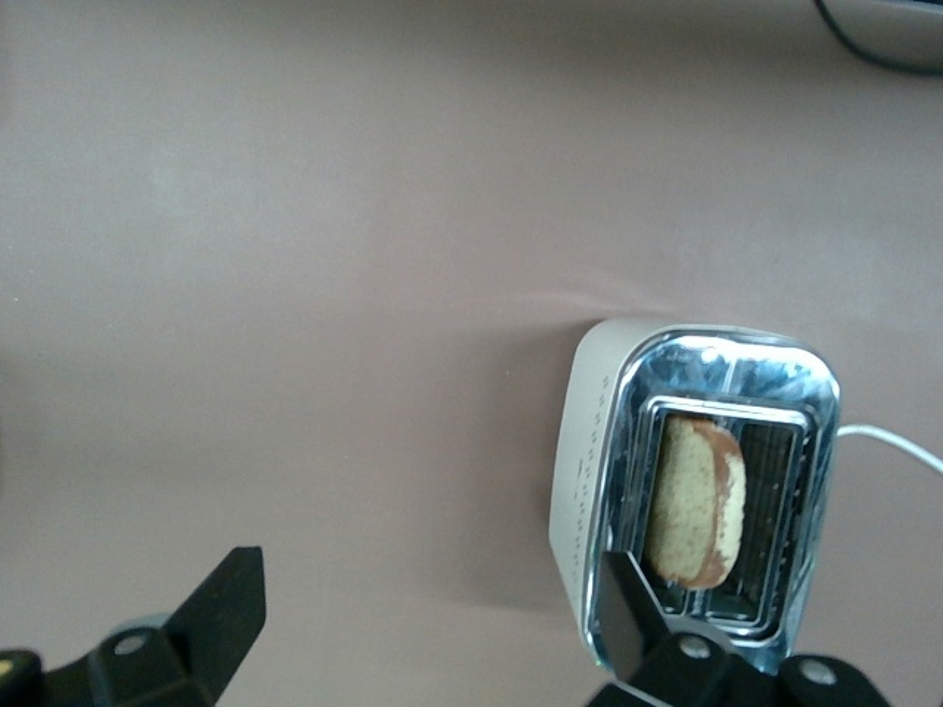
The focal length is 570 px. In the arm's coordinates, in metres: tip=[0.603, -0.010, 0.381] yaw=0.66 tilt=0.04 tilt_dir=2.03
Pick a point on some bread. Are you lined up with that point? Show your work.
Bread: at (696, 516)
Where the gripper would land: (457, 386)
Offset right in the image ≈ 0.147 m
Offset up in the image ≈ -0.055 m
Image right, in the arm's axes = (cos(yaw), sin(yaw)) = (cos(0.66), sin(0.66)) = (0.790, 0.613)
Image up, in the arm's axes = (-sin(yaw), cos(yaw)) = (-0.613, 0.790)
Move = offset right · image right + offset up · image up = 0.147 · (0.790, 0.613) + (-0.055) · (-0.613, 0.790) = (0.150, 0.047) m
Target = tip + move = (0.603, -0.010) + (0.150, 0.047) = (0.753, 0.037) m
Length of the move = √(0.150² + 0.047²) = 0.157 m
Lined up (within 0.02 m)? 0.157 ≥ 0.02, so no
